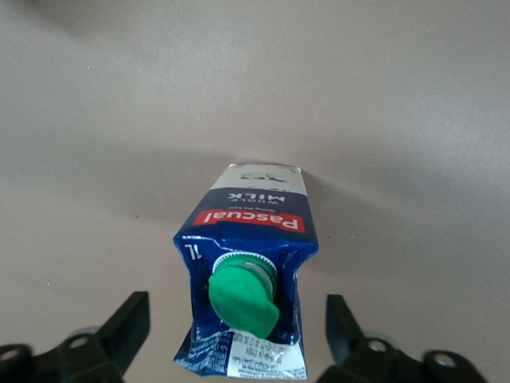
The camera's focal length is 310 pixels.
1. Work out whether, in its camera frame, the gripper shifts up or down to point straight at the milk at (249, 263).
(A) down (B) up
B
2. How far should the hand move laterally to line up with the milk at (249, 263)?
right: 0.007 m
3. Depth reading at the milk at (249, 263)?
(A) 0.031 m (B) 0.132 m (C) 0.064 m
B
